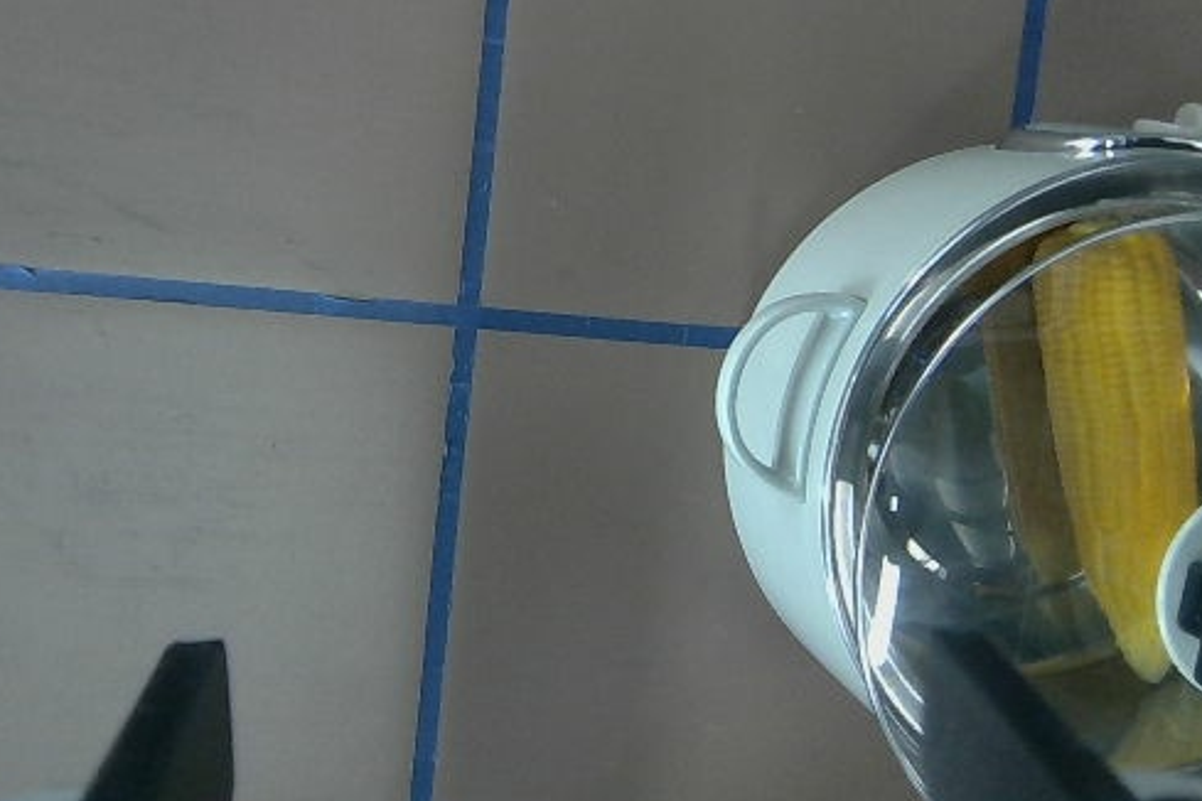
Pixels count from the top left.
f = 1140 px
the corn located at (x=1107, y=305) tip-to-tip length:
174mm
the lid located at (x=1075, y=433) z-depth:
442mm
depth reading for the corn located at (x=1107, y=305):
427mm
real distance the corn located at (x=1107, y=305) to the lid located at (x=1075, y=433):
53mm
